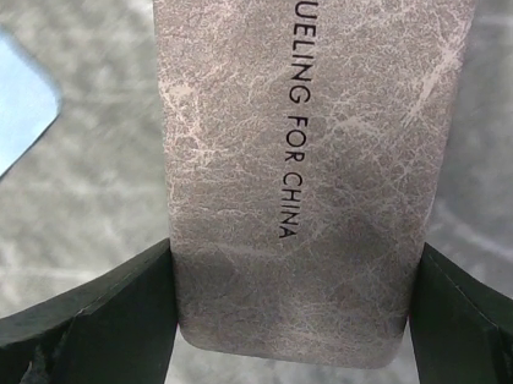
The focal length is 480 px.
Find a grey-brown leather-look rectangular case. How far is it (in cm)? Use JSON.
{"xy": [314, 20], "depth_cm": 9.7}
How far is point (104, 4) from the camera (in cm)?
13.7
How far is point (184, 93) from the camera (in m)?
0.106
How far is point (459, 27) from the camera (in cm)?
9.5
